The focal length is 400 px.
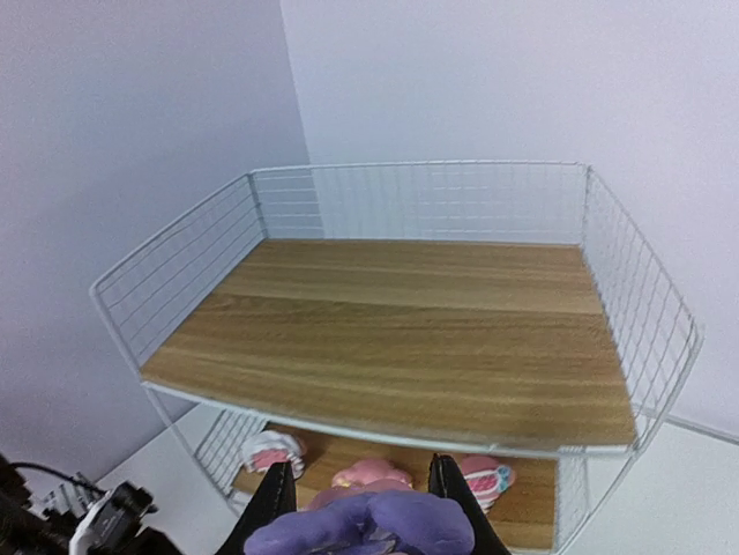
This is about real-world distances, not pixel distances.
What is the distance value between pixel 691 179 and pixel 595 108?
16.6 cm

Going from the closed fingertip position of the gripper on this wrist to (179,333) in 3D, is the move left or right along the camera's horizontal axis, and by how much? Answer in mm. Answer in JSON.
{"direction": "left", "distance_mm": 130}

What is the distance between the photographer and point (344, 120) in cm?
74.7

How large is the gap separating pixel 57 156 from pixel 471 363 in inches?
24.31

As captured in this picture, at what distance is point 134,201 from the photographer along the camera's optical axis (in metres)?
0.581

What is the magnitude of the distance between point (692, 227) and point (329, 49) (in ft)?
2.262

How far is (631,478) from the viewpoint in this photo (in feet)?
1.539

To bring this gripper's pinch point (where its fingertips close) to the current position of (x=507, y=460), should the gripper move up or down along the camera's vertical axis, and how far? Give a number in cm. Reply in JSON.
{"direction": "down", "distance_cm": 10.8}

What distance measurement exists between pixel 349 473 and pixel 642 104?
54.3 centimetres

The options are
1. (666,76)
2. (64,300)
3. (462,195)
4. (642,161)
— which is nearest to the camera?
(666,76)

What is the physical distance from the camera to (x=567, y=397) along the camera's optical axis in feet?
0.577

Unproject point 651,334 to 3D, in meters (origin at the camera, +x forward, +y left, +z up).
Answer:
(0.521, -0.469, -0.091)

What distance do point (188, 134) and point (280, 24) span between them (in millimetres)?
314

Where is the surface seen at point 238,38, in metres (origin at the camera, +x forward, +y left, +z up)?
(0.640, 0.235, 0.457)

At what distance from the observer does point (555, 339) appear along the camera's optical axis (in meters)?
0.211

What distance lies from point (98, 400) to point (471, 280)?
677 millimetres

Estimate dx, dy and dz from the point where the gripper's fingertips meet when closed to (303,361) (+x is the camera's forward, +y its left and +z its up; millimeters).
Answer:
(135, 34, 4)

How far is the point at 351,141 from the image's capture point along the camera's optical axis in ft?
2.510

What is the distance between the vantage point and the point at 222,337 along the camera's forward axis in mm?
255

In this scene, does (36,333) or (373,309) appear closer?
(373,309)

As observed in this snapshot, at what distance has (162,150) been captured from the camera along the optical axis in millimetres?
598

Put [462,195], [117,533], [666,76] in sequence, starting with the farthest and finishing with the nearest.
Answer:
[462,195]
[666,76]
[117,533]

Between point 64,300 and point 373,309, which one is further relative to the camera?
point 64,300

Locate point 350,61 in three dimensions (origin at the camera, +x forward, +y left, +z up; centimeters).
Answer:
(66.2, 2.1, 40.1)

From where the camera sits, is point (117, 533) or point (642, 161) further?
point (642, 161)

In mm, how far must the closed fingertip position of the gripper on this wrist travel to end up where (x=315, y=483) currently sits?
267

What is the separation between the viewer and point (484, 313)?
0.792ft
